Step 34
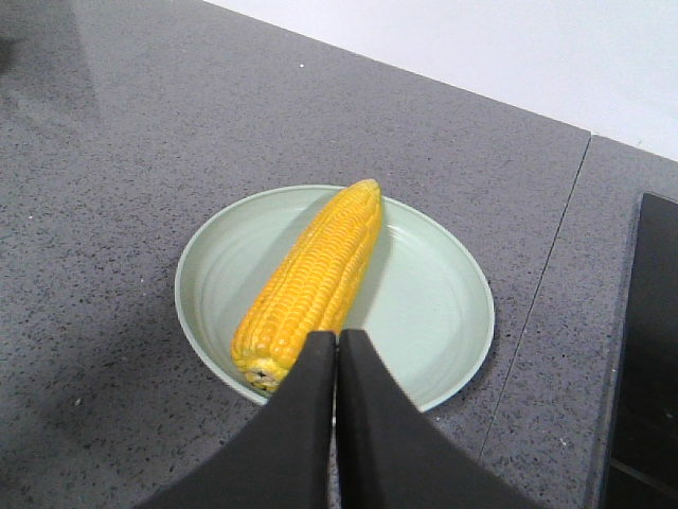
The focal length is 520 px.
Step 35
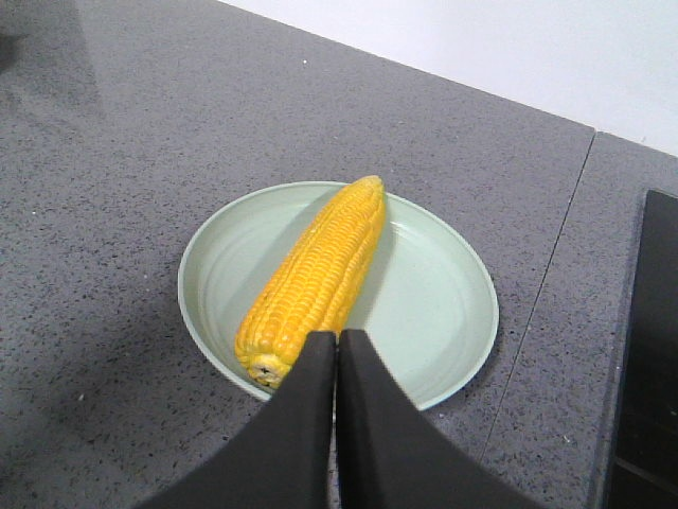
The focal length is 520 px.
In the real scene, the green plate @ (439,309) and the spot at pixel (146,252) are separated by 7.3 inches, point to point.
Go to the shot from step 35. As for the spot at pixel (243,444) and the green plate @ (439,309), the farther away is the green plate @ (439,309).
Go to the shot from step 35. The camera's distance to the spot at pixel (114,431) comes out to 9.7 inches.
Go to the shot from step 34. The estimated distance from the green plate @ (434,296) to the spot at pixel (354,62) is 14.1 inches.
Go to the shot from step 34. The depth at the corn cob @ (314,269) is 11.6 inches.
